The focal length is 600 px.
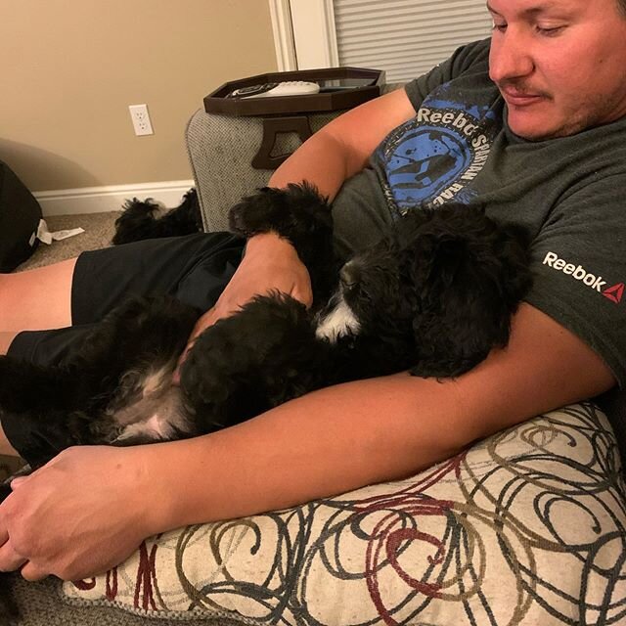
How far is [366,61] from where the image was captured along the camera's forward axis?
2725mm

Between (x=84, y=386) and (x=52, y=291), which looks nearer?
(x=84, y=386)

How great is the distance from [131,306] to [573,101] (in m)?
0.86

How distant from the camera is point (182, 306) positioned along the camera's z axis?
1.13m

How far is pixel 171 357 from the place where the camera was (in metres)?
1.09

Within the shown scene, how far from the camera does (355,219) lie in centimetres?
130

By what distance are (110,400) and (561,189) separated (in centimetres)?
85

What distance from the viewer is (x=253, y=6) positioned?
8.38 ft

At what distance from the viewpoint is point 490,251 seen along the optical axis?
90 cm

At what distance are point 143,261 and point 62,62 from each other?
200 cm

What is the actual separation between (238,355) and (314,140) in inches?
28.7

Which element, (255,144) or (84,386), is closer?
(84,386)

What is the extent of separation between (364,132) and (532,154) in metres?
0.52

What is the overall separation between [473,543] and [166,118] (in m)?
2.67

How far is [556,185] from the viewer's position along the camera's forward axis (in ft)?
3.29

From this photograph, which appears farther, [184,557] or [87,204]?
[87,204]

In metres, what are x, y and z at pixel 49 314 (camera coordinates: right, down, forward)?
(-0.57, 0.00, 1.28)

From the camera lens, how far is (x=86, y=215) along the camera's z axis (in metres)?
3.18

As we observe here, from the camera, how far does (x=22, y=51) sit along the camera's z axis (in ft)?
9.15

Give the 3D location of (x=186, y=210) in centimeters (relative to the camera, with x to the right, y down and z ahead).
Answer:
(-45, -36, 210)

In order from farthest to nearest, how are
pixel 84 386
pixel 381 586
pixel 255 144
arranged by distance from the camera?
pixel 255 144 > pixel 84 386 > pixel 381 586

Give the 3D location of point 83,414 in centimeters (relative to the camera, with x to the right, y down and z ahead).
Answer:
(-39, 17, 102)

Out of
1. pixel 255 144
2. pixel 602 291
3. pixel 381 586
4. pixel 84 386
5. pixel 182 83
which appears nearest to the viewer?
pixel 381 586
